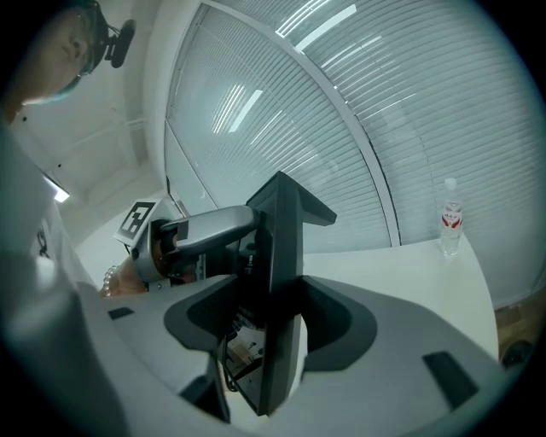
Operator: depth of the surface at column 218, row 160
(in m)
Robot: 0.769 m
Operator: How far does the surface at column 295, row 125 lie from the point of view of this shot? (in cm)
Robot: 42.2 cm
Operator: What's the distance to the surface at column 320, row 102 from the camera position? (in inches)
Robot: 13.0 in
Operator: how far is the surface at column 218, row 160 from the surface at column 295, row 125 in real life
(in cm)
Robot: 56.1 cm
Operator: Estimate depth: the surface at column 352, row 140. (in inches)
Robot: 13.6 in
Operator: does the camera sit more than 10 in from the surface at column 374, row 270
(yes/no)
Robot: yes
